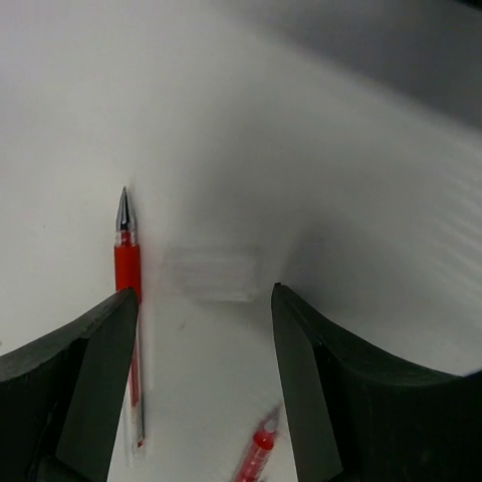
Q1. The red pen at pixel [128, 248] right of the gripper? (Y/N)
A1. N

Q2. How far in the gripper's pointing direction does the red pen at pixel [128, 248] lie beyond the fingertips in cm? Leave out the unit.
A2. 2.8

